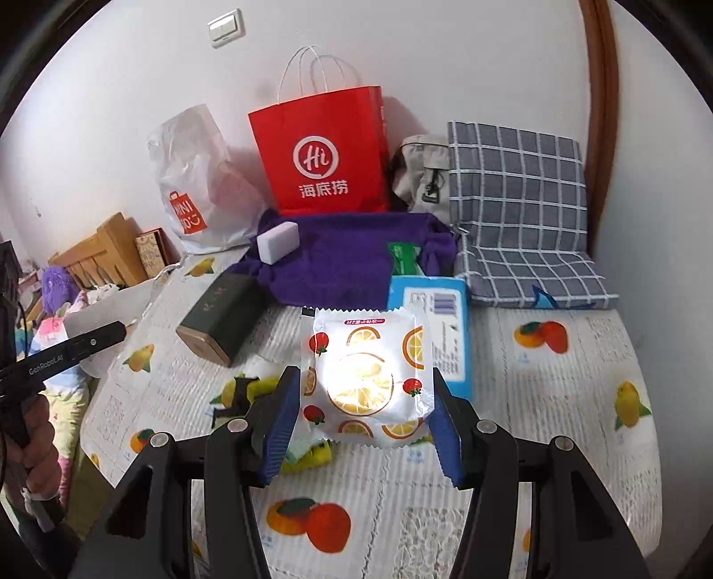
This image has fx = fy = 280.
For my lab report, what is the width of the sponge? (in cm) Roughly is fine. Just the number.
5

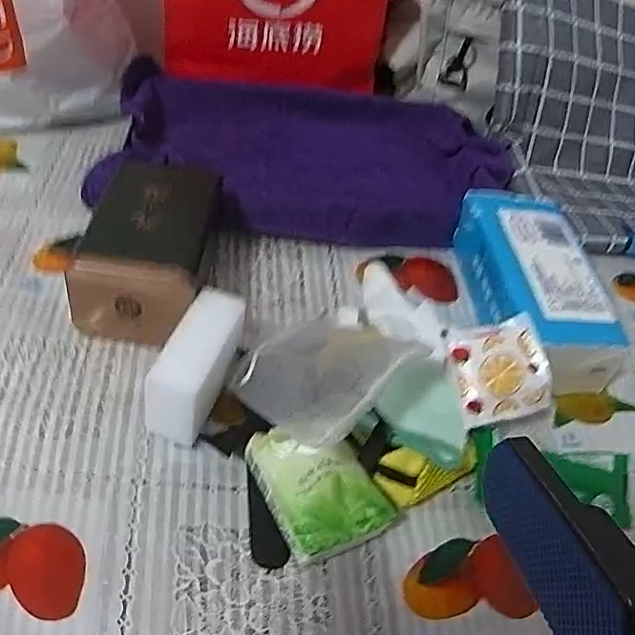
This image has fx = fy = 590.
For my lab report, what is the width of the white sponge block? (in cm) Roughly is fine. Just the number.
4

